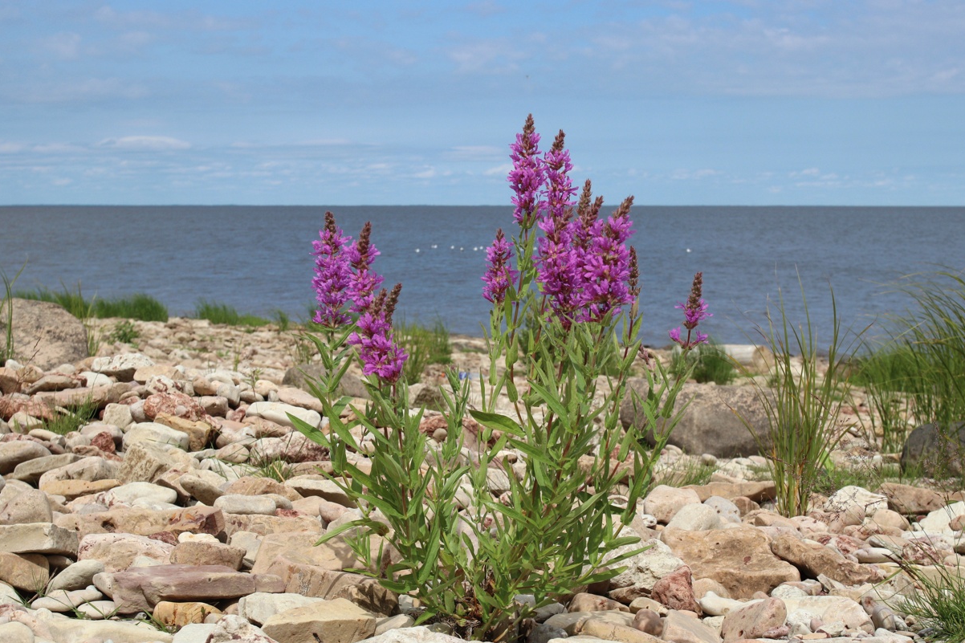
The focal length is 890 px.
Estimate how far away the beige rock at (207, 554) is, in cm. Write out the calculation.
Endpoints: (172, 550), (243, 558)
Physical size ≈ 29.3 cm
Apparent size = sqrt((243 - 172)^2 + (558 - 550)^2) = 71 px
Distance = focal length * physical size / apparent size = 890 * 29.3 / 71 = 367.3 cm
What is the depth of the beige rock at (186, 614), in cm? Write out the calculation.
Endpoints: (153, 610), (221, 611)
Physical size ≈ 25.0 cm
Apparent size = sqrt((221 - 153)^2 + (611 - 610)^2) = 68 px
Distance = focal length * physical size / apparent size = 890 * 25.0 / 68 = 327.2 cm
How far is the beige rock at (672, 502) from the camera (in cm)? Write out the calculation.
Endpoints: (643, 502), (700, 502)
Physical size ≈ 33.4 cm
Apparent size = 700 - 643 = 57 px
Distance = focal length * physical size / apparent size = 890 * 33.4 / 57 = 521.5 cm
